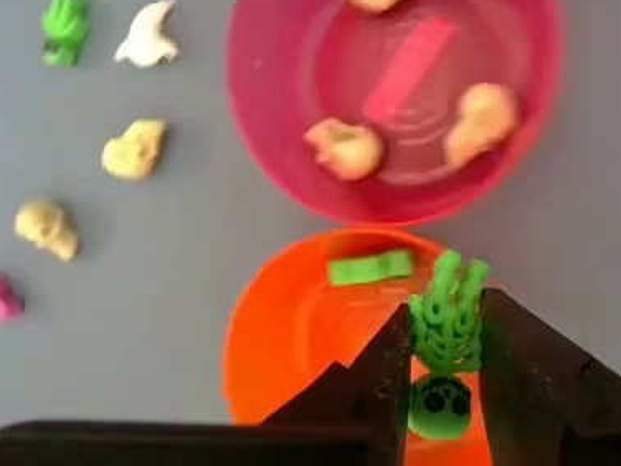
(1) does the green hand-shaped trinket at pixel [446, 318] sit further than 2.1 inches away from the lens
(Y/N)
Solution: Y
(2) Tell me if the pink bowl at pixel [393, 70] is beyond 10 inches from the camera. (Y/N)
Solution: N
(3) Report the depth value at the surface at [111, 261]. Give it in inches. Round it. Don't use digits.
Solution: eleven inches
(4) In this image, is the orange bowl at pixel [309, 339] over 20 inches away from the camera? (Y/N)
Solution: N
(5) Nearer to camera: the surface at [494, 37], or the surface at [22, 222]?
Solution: the surface at [494, 37]
